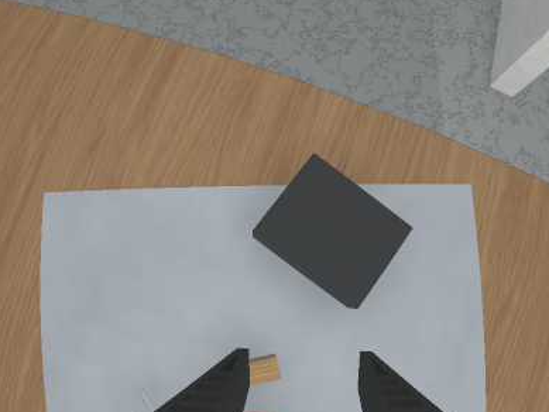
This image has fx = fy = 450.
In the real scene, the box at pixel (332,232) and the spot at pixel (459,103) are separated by 129.6 cm, point to point.
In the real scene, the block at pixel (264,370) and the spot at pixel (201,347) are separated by 5.7 cm, point to point.
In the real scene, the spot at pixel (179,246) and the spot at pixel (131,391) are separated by 12.8 cm, point to point.
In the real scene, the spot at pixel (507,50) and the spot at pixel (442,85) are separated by 27.8 cm, point to point.
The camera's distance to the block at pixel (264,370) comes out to 32.5 cm.
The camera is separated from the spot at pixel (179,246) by 36.4 cm.
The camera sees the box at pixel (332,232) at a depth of 33.7 cm.
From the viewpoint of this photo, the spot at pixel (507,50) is 136.1 cm away.
